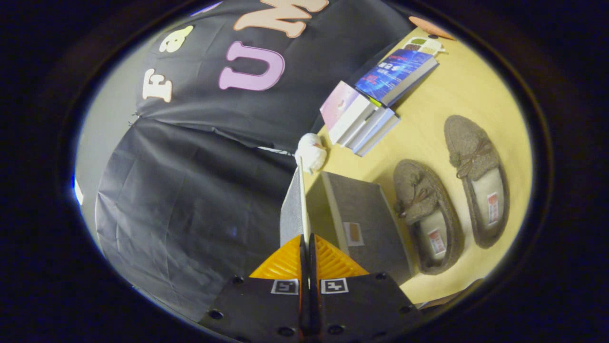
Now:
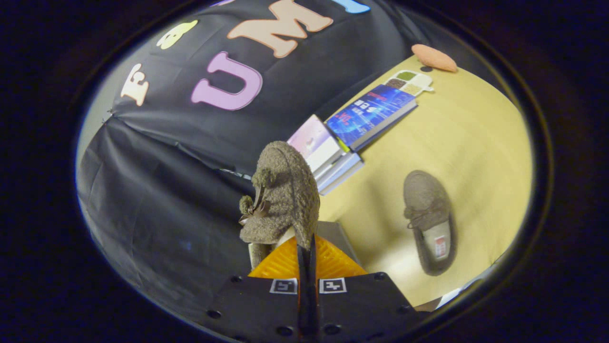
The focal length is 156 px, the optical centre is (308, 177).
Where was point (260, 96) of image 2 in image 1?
[285, 74]
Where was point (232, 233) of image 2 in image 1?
[271, 208]
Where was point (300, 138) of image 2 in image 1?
[331, 103]
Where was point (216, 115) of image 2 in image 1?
[246, 97]
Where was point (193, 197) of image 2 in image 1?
[232, 176]
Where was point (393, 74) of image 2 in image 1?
[407, 40]
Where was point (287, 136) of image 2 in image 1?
[319, 105]
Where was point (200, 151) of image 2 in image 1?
[236, 133]
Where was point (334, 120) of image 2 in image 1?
[362, 82]
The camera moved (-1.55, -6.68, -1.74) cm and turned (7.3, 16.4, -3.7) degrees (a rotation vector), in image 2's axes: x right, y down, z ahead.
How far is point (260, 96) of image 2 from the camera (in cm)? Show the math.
Match in image 1: (285, 74)
Lens distortion: too large to triangulate
Estimated depth ≈ 61.3 cm
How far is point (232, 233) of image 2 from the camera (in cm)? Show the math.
Match in image 1: (271, 208)
Lens distortion: too large to triangulate
Estimated depth ≈ 65.1 cm
